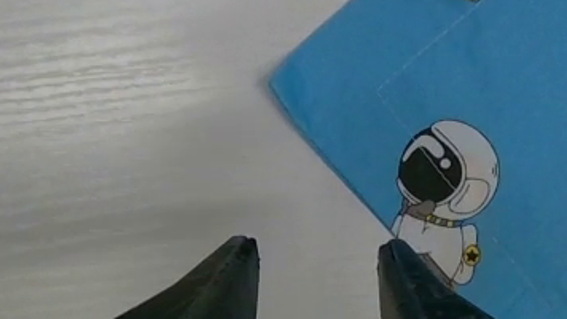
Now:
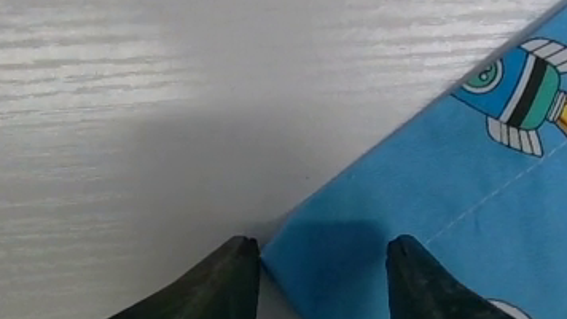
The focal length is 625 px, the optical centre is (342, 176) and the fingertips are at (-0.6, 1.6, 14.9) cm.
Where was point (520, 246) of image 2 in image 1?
[469, 74]
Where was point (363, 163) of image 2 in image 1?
[344, 12]
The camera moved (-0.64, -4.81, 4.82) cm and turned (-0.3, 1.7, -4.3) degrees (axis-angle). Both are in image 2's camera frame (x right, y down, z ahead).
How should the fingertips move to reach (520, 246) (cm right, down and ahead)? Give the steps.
In image 1: (469, 74)
Lens distortion: small
Corrected for the turn = (469, 74) rotated by (0.3, -1.7, 4.3) degrees = (457, 80)
Shift in y = 80 − 246 = -166 px
Pixels from centre = 80 − 176 = -96 px
Depth = (focal length × move down − pixels from centre × move ahead) ÷ shift = (625 × (-4.81) − (-96) × 4.82) ÷ (-166) = (-3006.25 − (-462.72)) ÷ (-166) = -2543.53 ÷ (-166) = 15.3 cm
Right of the camera = (x − centre x) × depth ÷ focal length = (520 − 342) × 15.3 ÷ 625 = 4.4 cm
Down from the camera = (y − centre y) × depth ÷ focal length = (246 − 176) × 15.3 ÷ 625 = 1.7 cm
Offset = (right, down, depth) − fingertips = (4.4, 1.7, 15.3) − (-0.6, 1.6, 14.9) = (5.0, 0.1, 0.4) cm
Between the fingers? maybe
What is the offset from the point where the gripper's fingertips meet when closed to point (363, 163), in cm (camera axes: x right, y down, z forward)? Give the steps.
In image 1: (344, 12)
Lens distortion: small
Corrected for the turn = (344, 12) rotated by (0.3, -1.7, 4.3) degrees = (338, 8)
Shift in y = 8 − 163 = -155 px
Pixels from centre = 8 − 176 = -168 px
Depth = (focal length × move down − pixels from centre × move ahead) ÷ shift = (625 × (-4.81) − (-168) × 4.82) ÷ (-155) = (-3006.25 − (-809.76)) ÷ (-155) = -2196.49 ÷ (-155) = 14.2 cm
Right of the camera = (x − centre x) × depth ÷ focal length = (363 − 342) × 14.2 ÷ 625 = 0.5 cm
Down from the camera = (y − centre y) × depth ÷ focal length = (163 − 176) × 14.2 ÷ 625 = -0.3 cm
Offset = (right, down, depth) − fingertips = (0.5, -0.3, 14.2) − (-0.6, 1.6, 14.9) = (1.1, -1.9, -0.7) cm
Between the fingers? maybe
